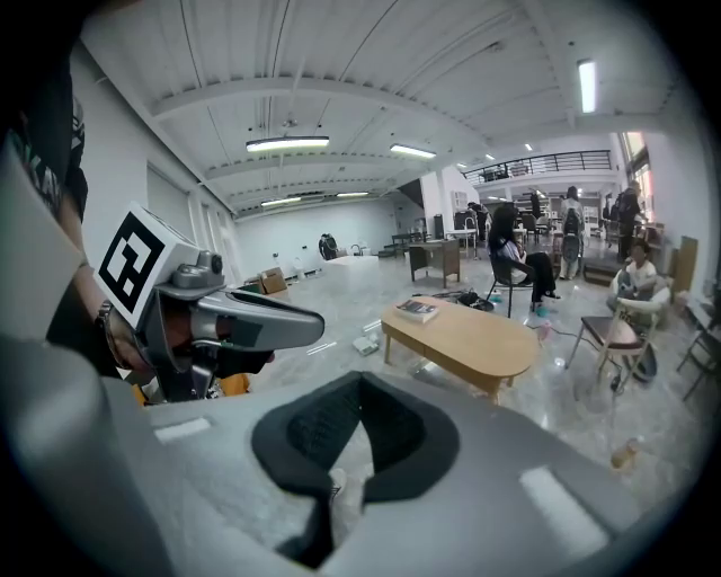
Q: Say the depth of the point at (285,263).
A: Approximately 5.32 m.
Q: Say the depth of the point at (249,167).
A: Approximately 2.42 m.
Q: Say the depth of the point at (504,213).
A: Approximately 1.29 m.
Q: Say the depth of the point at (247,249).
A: Approximately 4.78 m.
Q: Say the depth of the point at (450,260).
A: Approximately 2.58 m.
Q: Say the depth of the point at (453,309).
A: Approximately 1.11 m.
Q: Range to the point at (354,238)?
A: It's roughly 5.78 m from the lens.
